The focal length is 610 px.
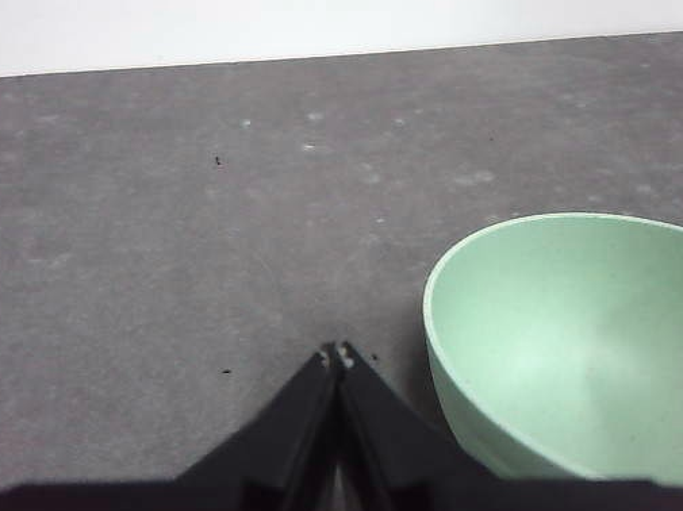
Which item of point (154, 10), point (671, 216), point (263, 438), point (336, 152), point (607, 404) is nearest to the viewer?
point (263, 438)

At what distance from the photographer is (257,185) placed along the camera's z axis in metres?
0.47

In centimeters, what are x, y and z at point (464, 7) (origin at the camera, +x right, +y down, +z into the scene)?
(15.2, -30.8, 75.6)

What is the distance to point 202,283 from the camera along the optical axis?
1.198 ft

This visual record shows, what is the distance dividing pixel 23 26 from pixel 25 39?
15 millimetres

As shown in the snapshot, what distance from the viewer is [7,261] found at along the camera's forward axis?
0.39 m

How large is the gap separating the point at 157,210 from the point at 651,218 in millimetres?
345

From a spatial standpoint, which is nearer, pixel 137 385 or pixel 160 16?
pixel 137 385

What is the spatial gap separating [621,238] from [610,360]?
0.187 ft

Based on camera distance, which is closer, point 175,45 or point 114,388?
point 114,388

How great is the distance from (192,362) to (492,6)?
2.095 ft

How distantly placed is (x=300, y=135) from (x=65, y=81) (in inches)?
12.57

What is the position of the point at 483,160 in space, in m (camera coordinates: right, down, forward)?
(0.117, -0.079, 0.506)

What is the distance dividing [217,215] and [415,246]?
0.14 metres

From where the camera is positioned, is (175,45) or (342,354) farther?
(175,45)

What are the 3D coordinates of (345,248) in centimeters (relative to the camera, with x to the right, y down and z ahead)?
(0.3, -0.5, 39.7)

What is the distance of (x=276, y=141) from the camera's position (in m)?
0.55

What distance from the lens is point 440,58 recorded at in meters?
0.75

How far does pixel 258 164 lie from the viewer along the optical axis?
1.654 ft

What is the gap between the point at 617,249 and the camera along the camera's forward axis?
279mm

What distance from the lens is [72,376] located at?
0.30m

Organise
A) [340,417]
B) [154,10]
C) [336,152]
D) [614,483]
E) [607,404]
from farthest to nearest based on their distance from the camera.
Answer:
[154,10] → [336,152] → [607,404] → [340,417] → [614,483]

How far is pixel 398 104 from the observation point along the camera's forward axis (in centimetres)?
61.8
